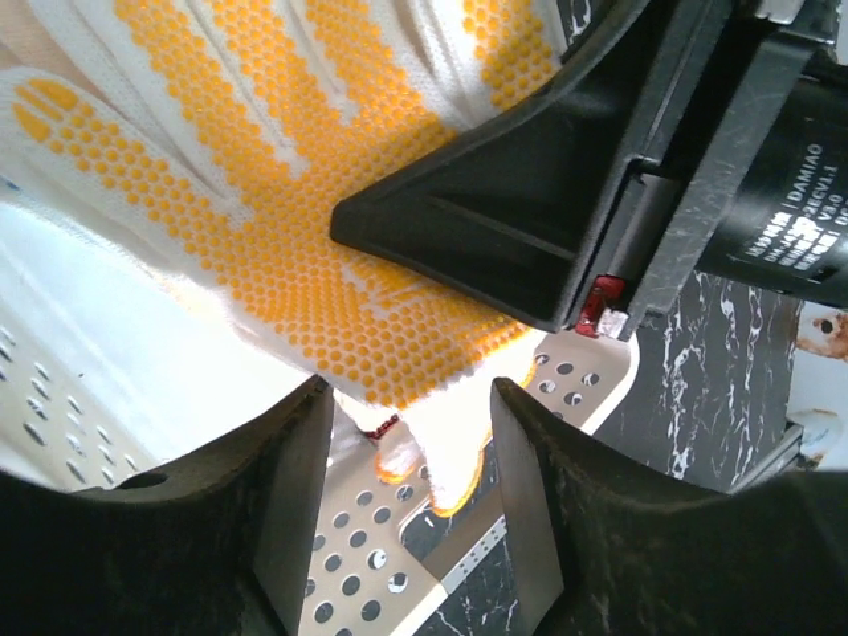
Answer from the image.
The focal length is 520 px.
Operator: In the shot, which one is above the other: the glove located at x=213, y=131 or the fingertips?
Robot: In the shot, the glove located at x=213, y=131 is above the fingertips.
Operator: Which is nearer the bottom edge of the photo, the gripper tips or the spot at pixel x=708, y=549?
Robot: The spot at pixel x=708, y=549 is nearer the bottom of the photo than the gripper tips.
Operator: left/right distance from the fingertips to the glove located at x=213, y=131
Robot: For the glove located at x=213, y=131: 6.1 centimetres left.
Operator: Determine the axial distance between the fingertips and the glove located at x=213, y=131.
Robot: 6.3 centimetres or so.
